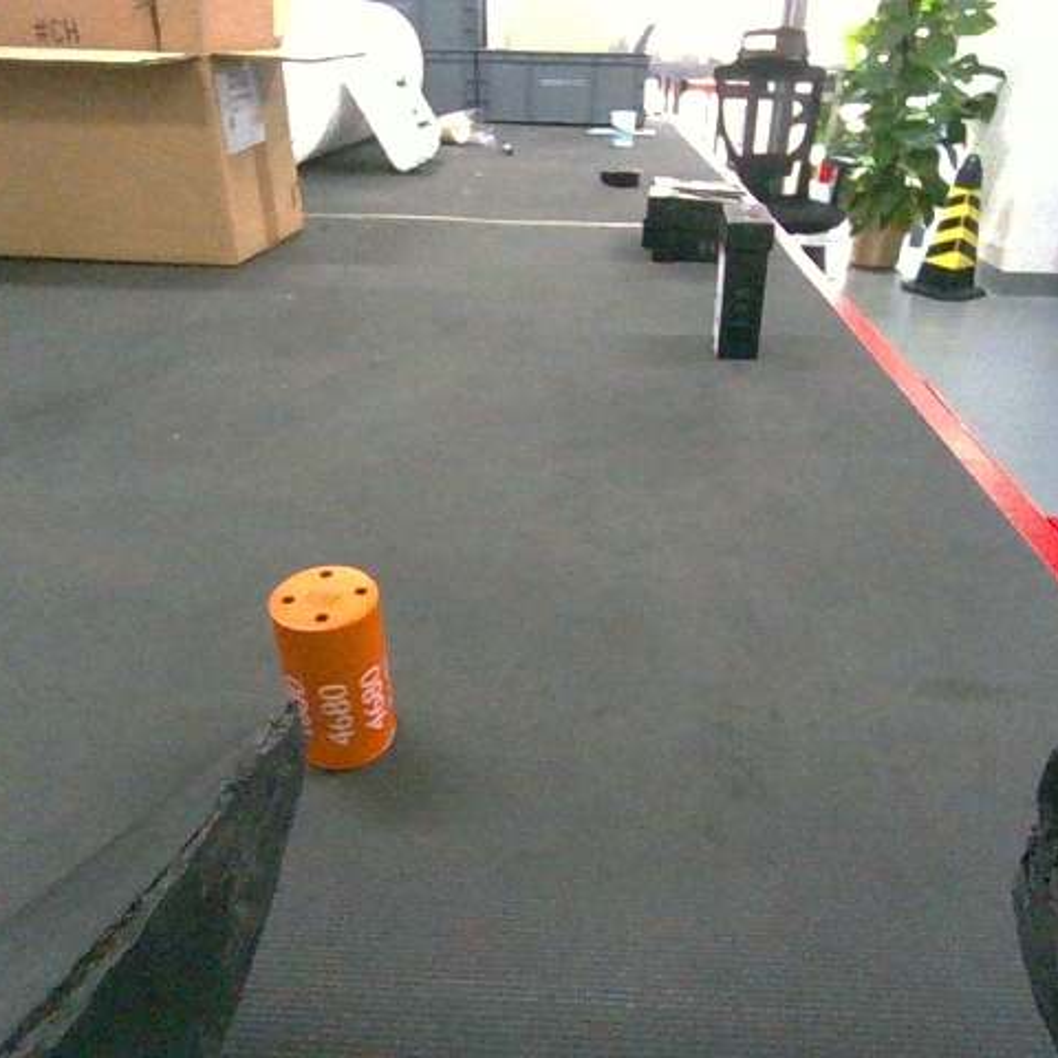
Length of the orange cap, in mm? approx. 90 millimetres
